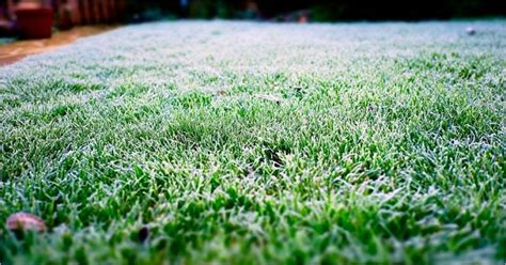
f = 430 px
**Question:** need width of the terracotta flower pot
**Answer:** about 0.32 m

